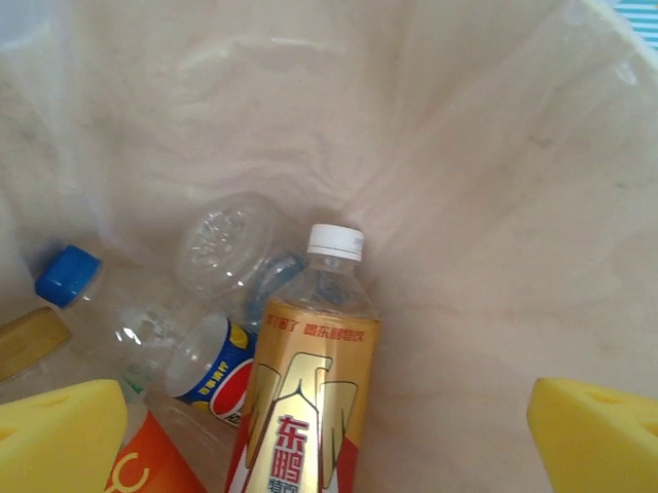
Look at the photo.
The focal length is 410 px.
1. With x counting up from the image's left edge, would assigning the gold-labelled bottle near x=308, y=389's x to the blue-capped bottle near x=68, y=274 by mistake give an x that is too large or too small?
Too large
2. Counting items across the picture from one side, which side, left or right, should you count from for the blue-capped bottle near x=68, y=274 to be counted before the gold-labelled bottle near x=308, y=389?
Left
